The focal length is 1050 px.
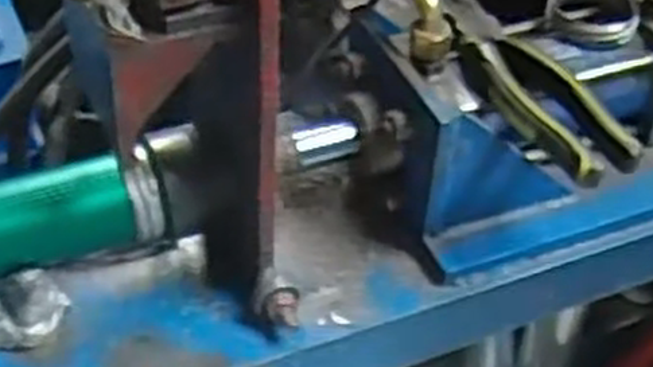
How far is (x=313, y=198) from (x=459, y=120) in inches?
5.19

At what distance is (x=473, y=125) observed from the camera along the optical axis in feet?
1.982

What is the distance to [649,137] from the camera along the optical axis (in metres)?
0.711

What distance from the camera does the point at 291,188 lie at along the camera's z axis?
0.691 m

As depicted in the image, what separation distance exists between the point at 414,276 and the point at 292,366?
0.310 feet

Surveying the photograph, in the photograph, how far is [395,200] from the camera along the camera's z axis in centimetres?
65.5

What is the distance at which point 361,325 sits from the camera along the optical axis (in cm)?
61.5

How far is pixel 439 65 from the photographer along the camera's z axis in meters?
0.626

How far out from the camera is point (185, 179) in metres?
0.582

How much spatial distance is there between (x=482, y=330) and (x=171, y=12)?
12.26 inches

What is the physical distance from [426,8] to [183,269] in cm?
21.4

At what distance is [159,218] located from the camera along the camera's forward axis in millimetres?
587

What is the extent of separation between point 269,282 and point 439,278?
0.361 feet

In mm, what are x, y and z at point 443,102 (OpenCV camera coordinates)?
(67, -46, 600)

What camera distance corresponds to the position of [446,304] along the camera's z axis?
2.087 feet

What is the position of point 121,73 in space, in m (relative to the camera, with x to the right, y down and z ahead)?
(-0.095, -0.051, 0.489)

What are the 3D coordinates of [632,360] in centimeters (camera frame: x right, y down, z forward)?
(31.3, 18.2, 107.3)

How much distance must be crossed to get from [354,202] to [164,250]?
126 mm
